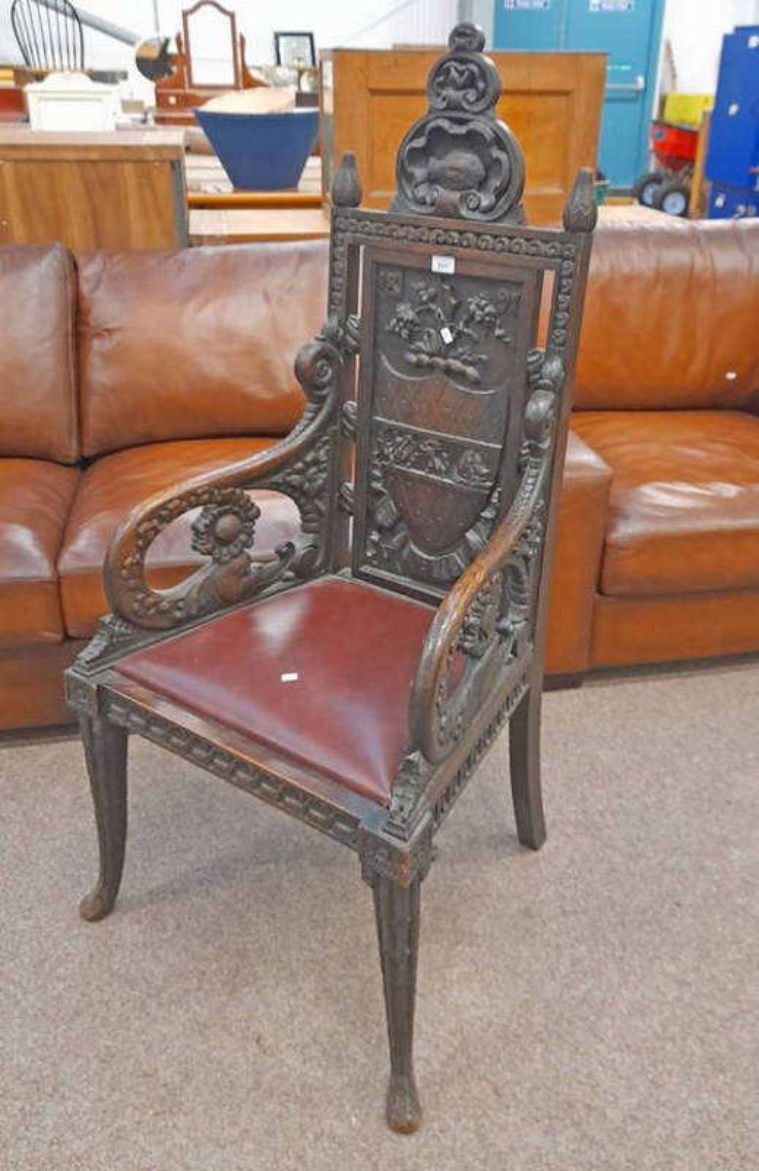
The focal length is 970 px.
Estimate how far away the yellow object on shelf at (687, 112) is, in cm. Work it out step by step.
Opposite edges: (662, 109), (711, 109)
Actual size ≈ 35.2 cm
Size in the image = 711 − 662 = 49 px
Depth = focal length × actual size ÷ size in the image = 970 × 35.2 ÷ 49 = 696.8 cm
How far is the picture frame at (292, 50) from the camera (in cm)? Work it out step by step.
Opposite edges: (273, 50), (316, 50)
Actual size ≈ 29.5 cm
Size in the image = 316 − 273 = 43 px
Depth = focal length × actual size ÷ size in the image = 970 × 29.5 ÷ 43 = 665.5 cm
